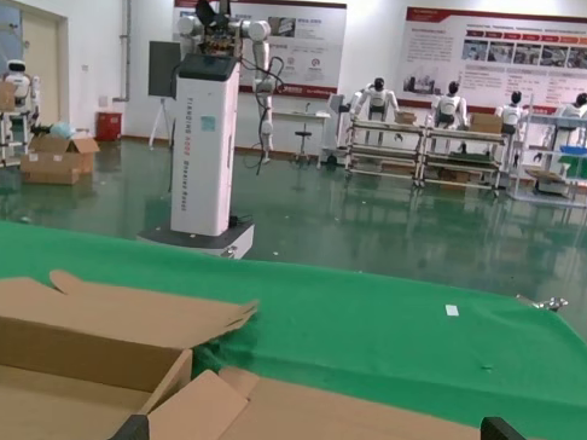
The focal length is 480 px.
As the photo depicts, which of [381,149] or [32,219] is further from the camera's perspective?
[381,149]

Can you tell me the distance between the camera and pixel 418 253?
353.6 cm

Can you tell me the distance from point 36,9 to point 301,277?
6488mm

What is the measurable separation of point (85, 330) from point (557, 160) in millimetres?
6173

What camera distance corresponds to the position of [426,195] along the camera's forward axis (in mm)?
5423

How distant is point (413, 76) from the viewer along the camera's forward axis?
634.3 cm

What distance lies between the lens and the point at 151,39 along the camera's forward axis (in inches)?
270.15

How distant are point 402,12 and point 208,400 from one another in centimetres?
664.3

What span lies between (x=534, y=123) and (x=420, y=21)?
1936 mm

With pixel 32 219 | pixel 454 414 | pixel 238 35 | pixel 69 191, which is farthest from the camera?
pixel 69 191

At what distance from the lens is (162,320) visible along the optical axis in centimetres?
56.0

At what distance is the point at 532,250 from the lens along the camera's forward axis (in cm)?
377.8

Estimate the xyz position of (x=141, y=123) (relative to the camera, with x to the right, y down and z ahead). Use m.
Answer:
(-2.304, -1.456, 7.141)

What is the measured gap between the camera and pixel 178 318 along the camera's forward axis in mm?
575

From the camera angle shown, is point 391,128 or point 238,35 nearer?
point 238,35

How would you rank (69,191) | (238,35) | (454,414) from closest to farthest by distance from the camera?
(454,414) → (238,35) → (69,191)

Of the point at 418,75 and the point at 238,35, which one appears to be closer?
the point at 238,35

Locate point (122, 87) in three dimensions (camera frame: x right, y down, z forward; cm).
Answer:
(-262.7, -203.0, 721.3)

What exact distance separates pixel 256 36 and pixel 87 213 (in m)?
2.196

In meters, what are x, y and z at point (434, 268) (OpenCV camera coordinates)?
(0.955, 0.334, 3.243)

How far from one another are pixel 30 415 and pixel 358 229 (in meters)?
3.659

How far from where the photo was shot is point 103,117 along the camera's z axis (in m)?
6.904

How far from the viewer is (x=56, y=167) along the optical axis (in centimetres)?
479.3
